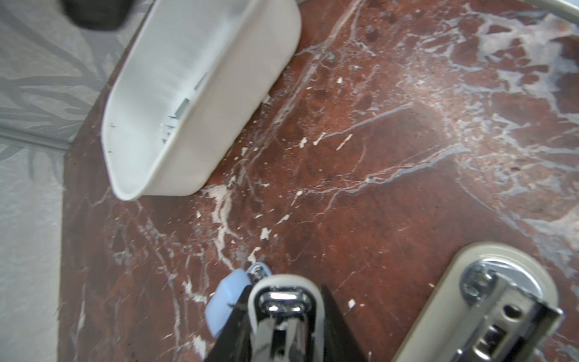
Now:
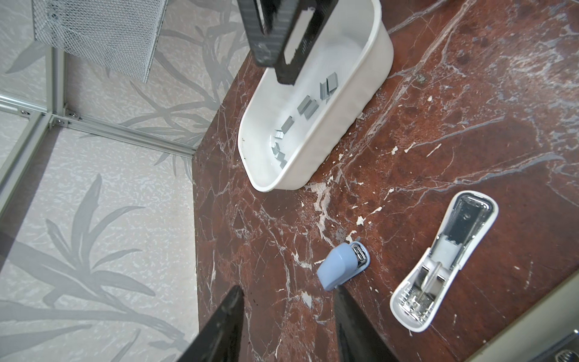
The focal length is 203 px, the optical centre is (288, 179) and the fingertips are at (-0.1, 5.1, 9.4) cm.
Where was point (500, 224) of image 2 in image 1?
[413, 232]
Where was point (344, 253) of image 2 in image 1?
[236, 286]
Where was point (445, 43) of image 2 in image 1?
[354, 17]
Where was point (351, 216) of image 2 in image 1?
[255, 227]
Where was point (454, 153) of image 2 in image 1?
[365, 145]
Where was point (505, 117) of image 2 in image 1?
[414, 103]
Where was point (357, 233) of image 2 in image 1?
[261, 250]
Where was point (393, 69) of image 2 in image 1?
[302, 45]
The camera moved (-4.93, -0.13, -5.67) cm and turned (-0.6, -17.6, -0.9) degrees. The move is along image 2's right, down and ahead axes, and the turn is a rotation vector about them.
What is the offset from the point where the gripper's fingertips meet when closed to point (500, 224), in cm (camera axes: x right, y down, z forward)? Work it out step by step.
In image 1: (413, 232)
Lens distortion: small
With the camera's turn undone = (413, 232) rotated by (0.6, 17.6, 0.9) degrees = (521, 248)
Parallax in y = 248 - 224 = 24 px
Pixels from centre = 248 - 179 = 69 px
Depth = (focal length × move down - pixels from centre × move ahead) / parallax = (203 × (-0.13) - 69 × (-5.67)) / 24 = (-26.39 - (-391.23)) / 24 = 364.84 / 24 = 15.2 cm
Right of the camera ≈ 15.9 cm
Down from the camera ≈ 3.1 cm
Offset = (right, down, depth) - fingertips = (15.9, 3.1, 15.2) - (-0.1, 5.1, 9.4) = (16.0, -2.0, 5.8) cm
Would the fingertips close on that exact spot? no
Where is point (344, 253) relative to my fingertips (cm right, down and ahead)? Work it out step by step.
In image 1: (236, 286)
Lens distortion: small
With the camera's turn undone = (236, 286) rotated by (0.6, 17.6, 0.9) degrees = (298, 280)
Parallax in x = 298 - 344 = -46 px
Pixels from centre = 298 - 288 = 10 px
Depth = (focal length × move right - pixels from centre × move ahead) / parallax = (203 × (-4.93) - 10 × (-5.67)) / (-46) = (-1000.79 - (-56.7)) / (-46) = -944.09 / (-46) = 20.5 cm
Right of the camera ≈ 5.7 cm
Down from the camera ≈ 7.0 cm
Offset = (right, down, depth) - fingertips = (5.7, 7.0, 20.5) - (-0.1, 5.1, 9.4) = (5.8, 1.9, 11.1) cm
Would the fingertips close on that exact spot? no
